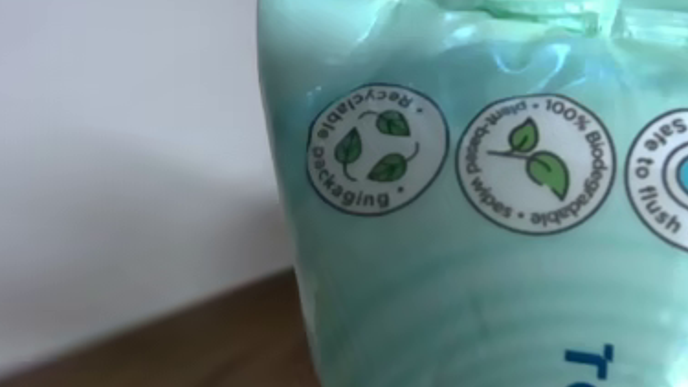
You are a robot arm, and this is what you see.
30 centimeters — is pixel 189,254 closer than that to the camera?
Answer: no
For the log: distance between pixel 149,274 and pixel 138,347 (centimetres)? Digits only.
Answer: 8.0
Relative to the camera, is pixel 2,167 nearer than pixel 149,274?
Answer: yes
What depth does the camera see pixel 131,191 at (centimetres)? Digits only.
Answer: 49.1
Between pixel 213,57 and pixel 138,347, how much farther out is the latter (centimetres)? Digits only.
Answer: 14.0
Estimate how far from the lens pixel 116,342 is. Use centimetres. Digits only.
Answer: 59.0
